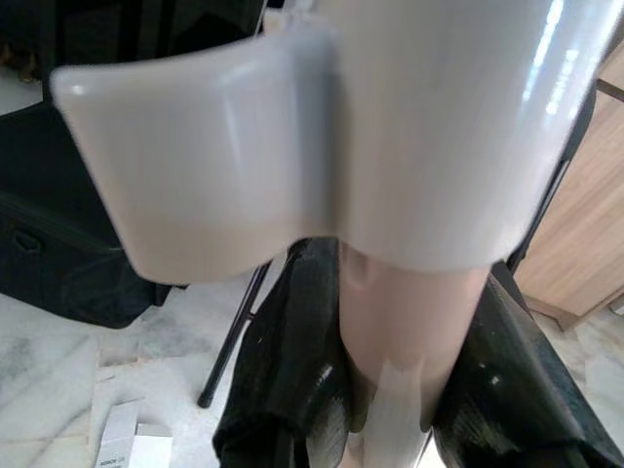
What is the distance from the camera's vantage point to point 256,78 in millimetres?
52

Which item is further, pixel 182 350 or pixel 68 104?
pixel 182 350

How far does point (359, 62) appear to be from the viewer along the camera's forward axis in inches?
2.01

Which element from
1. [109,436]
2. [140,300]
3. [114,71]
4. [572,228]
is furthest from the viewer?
[572,228]

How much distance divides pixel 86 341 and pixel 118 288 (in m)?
0.137

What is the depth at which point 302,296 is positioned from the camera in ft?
0.211

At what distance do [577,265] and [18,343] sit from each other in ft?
3.995

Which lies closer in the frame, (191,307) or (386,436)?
(386,436)

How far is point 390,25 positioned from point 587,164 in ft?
3.809

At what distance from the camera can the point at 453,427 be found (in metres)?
0.062

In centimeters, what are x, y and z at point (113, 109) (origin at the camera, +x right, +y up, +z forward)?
(-2.6, 1.6, 5.0)

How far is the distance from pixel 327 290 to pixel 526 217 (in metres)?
0.033

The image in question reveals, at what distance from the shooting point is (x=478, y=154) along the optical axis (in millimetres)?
51

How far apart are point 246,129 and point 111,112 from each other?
1.7 centimetres

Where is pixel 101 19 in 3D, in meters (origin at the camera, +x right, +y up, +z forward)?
(-0.456, 0.448, 0.828)

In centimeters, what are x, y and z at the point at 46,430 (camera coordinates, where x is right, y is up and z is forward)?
(-39.9, -29.6, 57.8)

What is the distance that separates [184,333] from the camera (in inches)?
30.40

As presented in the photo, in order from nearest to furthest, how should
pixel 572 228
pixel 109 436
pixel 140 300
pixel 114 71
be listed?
pixel 114 71
pixel 109 436
pixel 140 300
pixel 572 228

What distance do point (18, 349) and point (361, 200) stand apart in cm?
78.6

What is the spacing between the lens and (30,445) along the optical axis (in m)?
0.560

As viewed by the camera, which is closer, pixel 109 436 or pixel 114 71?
pixel 114 71

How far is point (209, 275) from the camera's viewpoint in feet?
0.215

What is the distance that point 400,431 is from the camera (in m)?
0.067
